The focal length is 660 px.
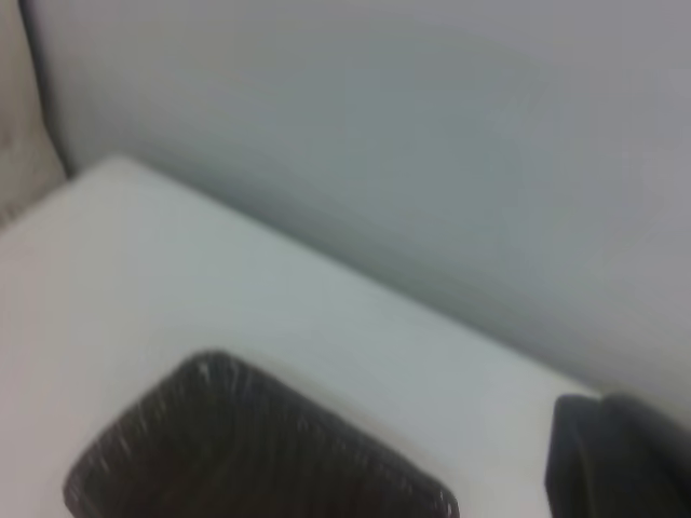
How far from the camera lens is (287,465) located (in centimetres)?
66.3

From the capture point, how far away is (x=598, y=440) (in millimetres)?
105

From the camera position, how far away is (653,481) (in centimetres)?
9.4

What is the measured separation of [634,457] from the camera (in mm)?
100

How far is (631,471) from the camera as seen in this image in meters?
0.096

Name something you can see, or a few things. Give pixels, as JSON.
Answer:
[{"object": "black basket", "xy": [238, 452]}]

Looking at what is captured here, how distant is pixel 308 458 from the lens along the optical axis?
0.667 metres

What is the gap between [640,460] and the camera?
0.326 ft

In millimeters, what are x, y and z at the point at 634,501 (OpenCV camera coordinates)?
(39, 32, 88)

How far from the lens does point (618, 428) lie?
0.109 metres
